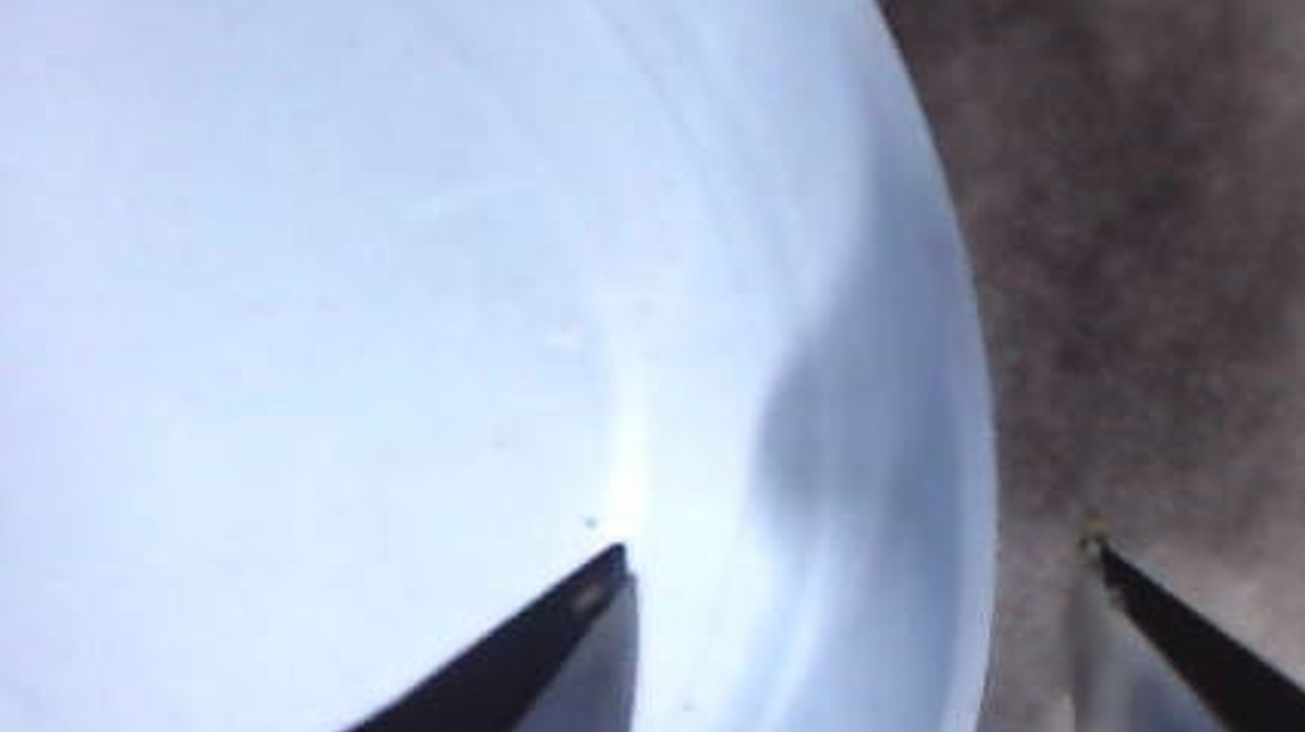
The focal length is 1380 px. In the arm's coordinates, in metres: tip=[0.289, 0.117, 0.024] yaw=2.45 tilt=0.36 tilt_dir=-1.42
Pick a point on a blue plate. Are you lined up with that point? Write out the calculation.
Blue plate: at (313, 197)
Spot straight below the gripper: (868, 562)
Error right in the picture: about -0.066 m
Error up in the picture: about 0.035 m
Picture right, in the arm's axes = (cos(yaw), sin(yaw)) = (cos(2.45), sin(2.45)) = (-0.770, 0.638)
Picture up, in the arm's axes = (-sin(yaw), cos(yaw)) = (-0.638, -0.770)
Move = error right * picture right + error up * picture up = -0.066 * (-0.770, 0.638) + 0.035 * (-0.638, -0.770) = (0.028, -0.069) m
Goal = tip + move = (0.289, 0.117) + (0.028, -0.069) = (0.317, 0.048) m
Length of the move = sqrt(0.028^2 + (-0.069)^2) = 0.074 m
Lined up (within 0.02 m)? 0.074 >= 0.02, so no
